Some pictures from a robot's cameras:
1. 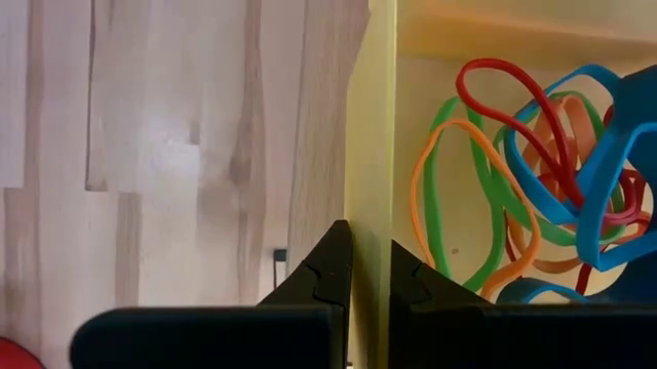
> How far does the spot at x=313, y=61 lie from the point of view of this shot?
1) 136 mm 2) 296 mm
2
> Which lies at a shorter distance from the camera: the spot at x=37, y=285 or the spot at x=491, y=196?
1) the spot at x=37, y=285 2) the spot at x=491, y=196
2
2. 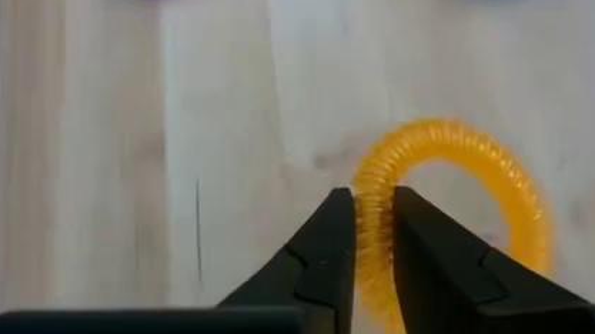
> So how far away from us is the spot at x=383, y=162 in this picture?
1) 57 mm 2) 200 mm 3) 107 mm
3
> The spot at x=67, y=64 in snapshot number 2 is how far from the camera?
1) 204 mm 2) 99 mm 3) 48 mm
1
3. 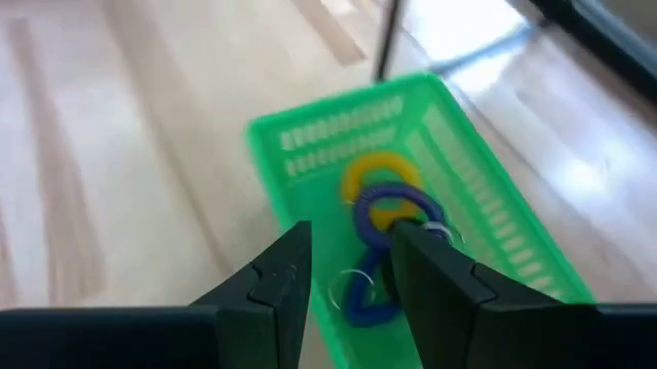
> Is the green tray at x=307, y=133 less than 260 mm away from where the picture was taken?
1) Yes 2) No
1
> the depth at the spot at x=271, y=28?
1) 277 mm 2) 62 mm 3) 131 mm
1
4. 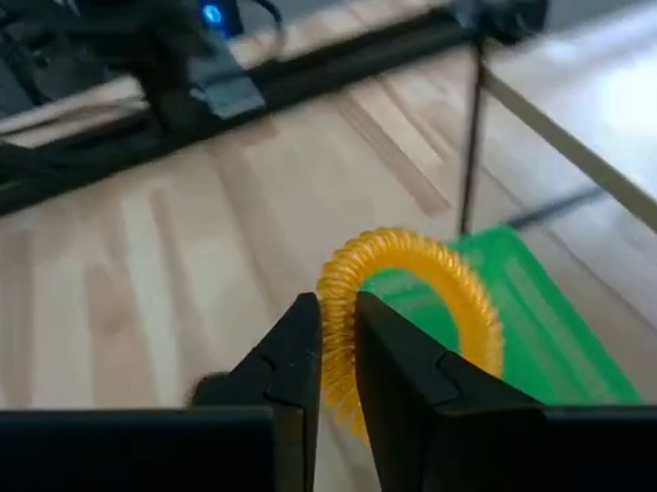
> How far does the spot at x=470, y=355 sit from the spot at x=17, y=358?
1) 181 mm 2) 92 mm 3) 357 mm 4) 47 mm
3
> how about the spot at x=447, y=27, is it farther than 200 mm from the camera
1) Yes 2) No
1
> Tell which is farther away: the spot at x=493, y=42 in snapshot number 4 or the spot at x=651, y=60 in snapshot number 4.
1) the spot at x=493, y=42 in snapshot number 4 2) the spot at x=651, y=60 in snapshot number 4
1
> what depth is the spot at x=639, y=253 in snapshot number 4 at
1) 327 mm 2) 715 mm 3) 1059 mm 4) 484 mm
1
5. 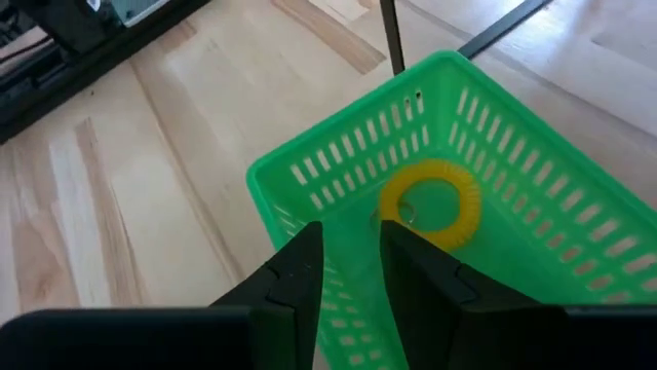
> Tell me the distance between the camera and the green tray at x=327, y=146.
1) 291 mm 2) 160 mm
2
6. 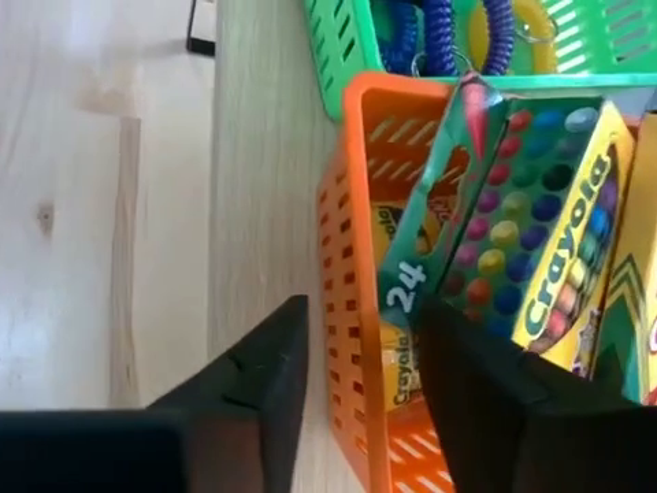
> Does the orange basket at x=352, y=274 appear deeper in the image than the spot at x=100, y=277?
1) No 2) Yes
1
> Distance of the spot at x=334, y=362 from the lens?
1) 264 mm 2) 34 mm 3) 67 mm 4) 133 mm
4
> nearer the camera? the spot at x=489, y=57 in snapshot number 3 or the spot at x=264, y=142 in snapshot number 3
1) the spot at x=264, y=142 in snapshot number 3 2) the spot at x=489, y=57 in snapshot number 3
1
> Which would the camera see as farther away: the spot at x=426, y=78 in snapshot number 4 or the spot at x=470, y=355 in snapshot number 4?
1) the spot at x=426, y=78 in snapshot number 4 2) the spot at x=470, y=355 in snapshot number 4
1
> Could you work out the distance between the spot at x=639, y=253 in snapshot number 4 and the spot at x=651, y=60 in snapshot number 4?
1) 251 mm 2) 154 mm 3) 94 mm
2
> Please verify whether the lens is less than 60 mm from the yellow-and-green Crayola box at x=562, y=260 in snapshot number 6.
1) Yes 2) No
2
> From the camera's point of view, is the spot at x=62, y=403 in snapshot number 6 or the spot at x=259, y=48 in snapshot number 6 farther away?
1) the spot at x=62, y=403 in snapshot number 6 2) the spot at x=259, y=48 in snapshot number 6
1
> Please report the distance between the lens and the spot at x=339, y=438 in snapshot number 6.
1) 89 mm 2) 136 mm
2
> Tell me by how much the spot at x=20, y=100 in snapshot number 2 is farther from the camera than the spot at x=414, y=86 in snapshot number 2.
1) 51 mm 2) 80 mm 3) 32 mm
3
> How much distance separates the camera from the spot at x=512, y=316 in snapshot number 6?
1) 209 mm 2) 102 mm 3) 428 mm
2
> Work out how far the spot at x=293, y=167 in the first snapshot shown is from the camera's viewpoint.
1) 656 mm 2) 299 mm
2
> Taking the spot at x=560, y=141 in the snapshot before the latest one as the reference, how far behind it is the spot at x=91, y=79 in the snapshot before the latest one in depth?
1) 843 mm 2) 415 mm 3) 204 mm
3
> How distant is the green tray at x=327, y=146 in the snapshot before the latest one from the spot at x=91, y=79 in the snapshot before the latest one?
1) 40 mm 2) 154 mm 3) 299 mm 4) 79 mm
3
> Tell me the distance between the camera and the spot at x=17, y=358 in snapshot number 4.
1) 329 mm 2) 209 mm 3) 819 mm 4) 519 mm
1
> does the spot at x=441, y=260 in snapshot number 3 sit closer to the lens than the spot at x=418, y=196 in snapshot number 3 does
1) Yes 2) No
1
